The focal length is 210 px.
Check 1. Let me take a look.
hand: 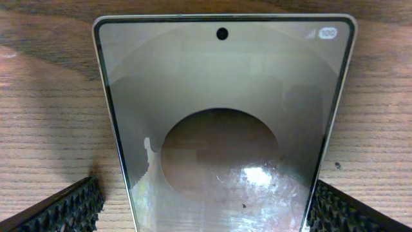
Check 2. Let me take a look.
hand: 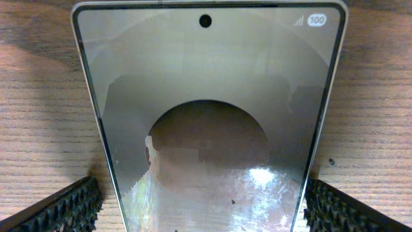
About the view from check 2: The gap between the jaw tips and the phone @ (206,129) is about 1.3 in.
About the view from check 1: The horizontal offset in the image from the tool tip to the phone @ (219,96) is 0.2 in to the right.
